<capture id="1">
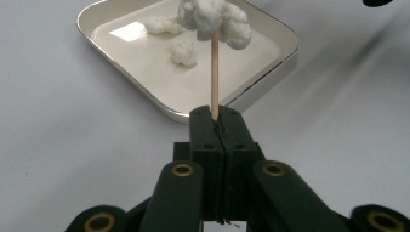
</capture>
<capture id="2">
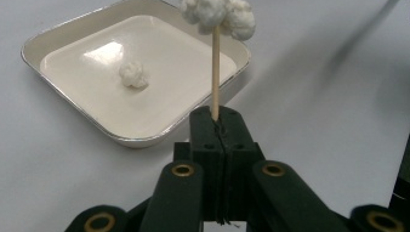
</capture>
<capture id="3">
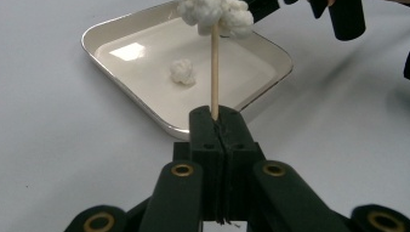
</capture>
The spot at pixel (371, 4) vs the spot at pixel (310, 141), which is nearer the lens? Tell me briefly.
The spot at pixel (310, 141) is the nearer one.
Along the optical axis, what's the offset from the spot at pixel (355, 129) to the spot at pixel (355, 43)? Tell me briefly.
Around 104 millimeters deeper.
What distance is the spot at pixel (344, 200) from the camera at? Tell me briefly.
The depth is 181 millimeters.
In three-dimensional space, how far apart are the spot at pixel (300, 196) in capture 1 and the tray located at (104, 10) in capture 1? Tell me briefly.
Around 229 millimeters, point to point.
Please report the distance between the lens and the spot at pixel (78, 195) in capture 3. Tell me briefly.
148 millimeters, roughly.
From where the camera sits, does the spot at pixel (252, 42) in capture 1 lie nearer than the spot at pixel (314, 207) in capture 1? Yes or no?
no
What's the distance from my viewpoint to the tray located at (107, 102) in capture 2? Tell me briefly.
196 millimeters from the camera.
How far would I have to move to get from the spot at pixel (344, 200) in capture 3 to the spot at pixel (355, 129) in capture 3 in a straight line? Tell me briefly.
I'd say 74 millimeters.
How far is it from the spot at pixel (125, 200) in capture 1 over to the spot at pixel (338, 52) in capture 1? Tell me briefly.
~237 millimeters
